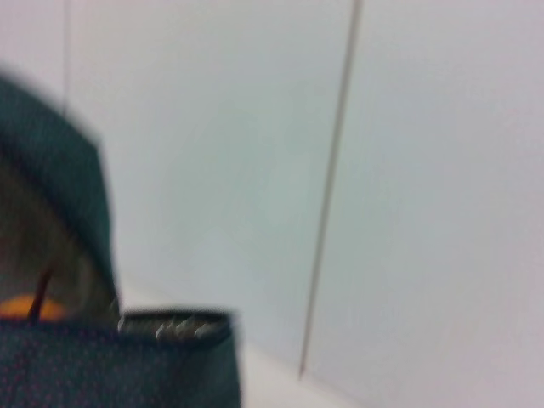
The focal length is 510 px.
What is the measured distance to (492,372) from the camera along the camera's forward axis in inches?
12.74

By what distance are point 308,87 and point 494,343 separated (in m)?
0.212

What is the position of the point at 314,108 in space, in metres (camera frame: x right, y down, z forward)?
(0.027, -0.071, 0.375)

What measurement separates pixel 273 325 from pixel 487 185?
0.216 m

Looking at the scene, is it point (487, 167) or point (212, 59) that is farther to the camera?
point (212, 59)

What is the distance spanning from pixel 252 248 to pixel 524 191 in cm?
22.1

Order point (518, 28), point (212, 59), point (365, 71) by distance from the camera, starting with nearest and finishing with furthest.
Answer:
point (518, 28) → point (365, 71) → point (212, 59)

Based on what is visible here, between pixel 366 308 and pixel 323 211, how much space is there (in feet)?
0.256

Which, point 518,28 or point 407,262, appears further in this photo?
point 407,262

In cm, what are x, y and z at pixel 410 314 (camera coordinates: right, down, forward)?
(9.1, 7.5, 35.4)

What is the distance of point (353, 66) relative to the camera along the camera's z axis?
349 mm

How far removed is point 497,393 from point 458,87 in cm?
19.0

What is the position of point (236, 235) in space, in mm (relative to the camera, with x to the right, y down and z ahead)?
(-36, 26, 449)

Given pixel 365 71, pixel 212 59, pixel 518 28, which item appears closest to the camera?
pixel 518 28

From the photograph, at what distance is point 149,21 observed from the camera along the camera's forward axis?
0.477 metres

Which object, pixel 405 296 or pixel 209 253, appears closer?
pixel 405 296

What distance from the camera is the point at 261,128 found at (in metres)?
0.411

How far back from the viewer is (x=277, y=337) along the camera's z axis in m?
0.439

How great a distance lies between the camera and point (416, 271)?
34.5cm

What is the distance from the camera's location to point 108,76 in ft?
1.744

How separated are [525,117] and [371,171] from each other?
0.101 m

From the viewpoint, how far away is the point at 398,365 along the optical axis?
36.6cm

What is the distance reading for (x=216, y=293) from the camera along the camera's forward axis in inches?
18.88
